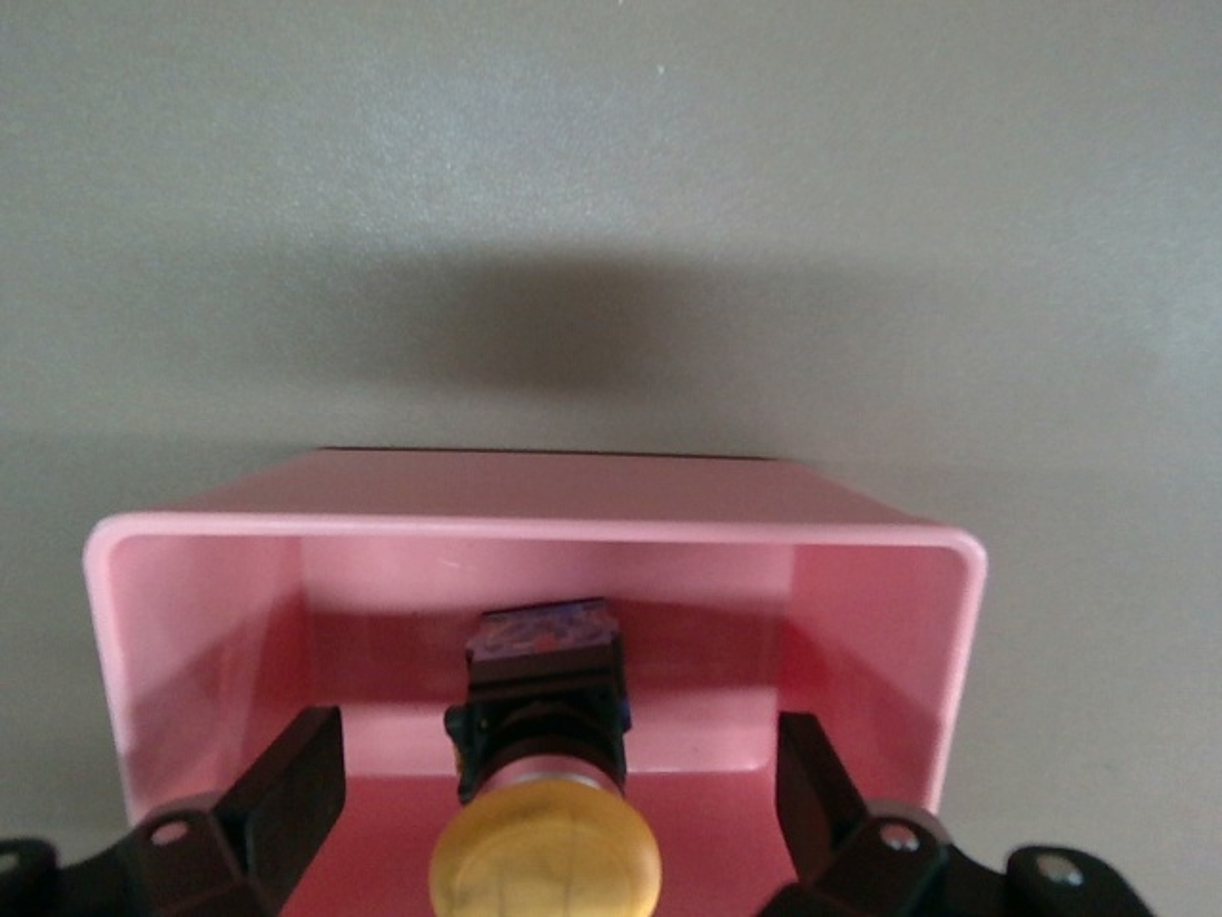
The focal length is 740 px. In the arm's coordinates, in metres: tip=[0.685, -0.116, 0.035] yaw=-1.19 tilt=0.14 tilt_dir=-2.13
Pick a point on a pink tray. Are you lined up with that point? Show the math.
Pink tray: at (535, 528)
Spot straight below the gripper: (567, 730)
Gap right in the picture ~ -0.004 m
Gap up in the picture ~ 0.058 m
Picture right, in the arm's axes = (cos(yaw), sin(yaw)) = (cos(-1.19), sin(-1.19)) = (0.372, -0.928)
Picture up, in the arm's axes = (-sin(yaw), cos(yaw)) = (0.928, 0.372)
Move = gap right * picture right + gap up * picture up = -0.004 * (0.372, -0.928) + 0.058 * (0.928, 0.372) = (0.052, 0.025) m
New position = tip + move = (0.685, -0.116) + (0.052, 0.025) = (0.737, -0.091) m
Length of the move = sqrt(0.052**2 + 0.025**2) = 0.058 m
Lined up (within 0.02 m)? 0.058 >= 0.02, so no
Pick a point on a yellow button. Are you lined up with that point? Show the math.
Yellow button: at (543, 868)
Spot straight below the gripper: (567, 730)
Gap right in the picture ~ -0.004 m
Gap up in the picture ~ 0.006 m, after correcting for the viewing angle (in raw pixels, the point is below the landing spot)
Picture right, in the arm's axes = (cos(yaw), sin(yaw)) = (cos(-1.19), sin(-1.19)) = (0.372, -0.928)
Picture up, in the arm's axes = (-sin(yaw), cos(yaw)) = (0.928, 0.372)
Move = gap right * picture right + gap up * picture up = -0.004 * (0.372, -0.928) + 0.006 * (0.928, 0.372) = (0.004, 0.006) m
New position = tip + move = (0.685, -0.116) + (0.004, 0.006) = (0.689, -0.110) m
Length of the move = sqrt(0.004**2 + 0.006**2) = 0.007 m
Lined up (within 0.02 m)? 0.007 < 0.02, so yes
